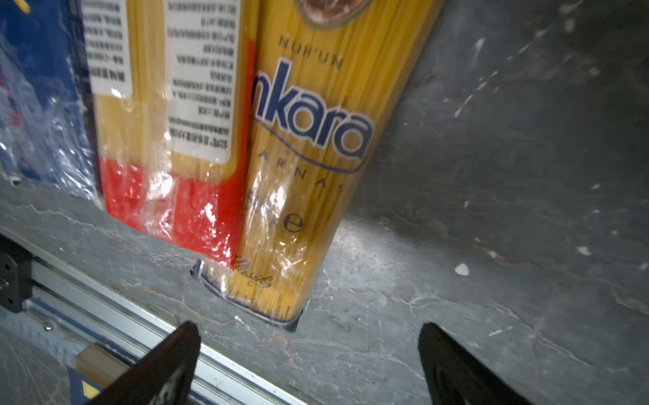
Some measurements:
1. Give an estimate of the distance between pixel <576, 108> and pixel <490, 307>. I need it in centimeters. Tell me briefly.
Somewhere around 10.3 centimeters.
2. How far away from the viewer does pixel <429, 295> sit? I need it in centimeters. Tell me briefly.
I'd estimate 13.9 centimeters.
3. dist pixel <403, 66> to pixel <496, 299>? I need it in centimeters. Tell me briefly.
Just about 13.2 centimeters.
4. In three-dimensional space, how far apart are pixel <272, 389> and pixel <353, 160>? I need it in centimeters. Tell me briefly.
roughly 19.6 centimeters
5. What depth does the camera see pixel <353, 160> at? I need it in centimeters. Tell me briefly.
Looks like 9.8 centimeters.
6. Report the depth value at pixel <496, 299>. I need it in centimeters. Tell me briefly.
About 13.1 centimeters.
7. closer one? pixel <272, 389> / pixel <576, 108>
Tell me briefly.
Pixel <576, 108> is closer.
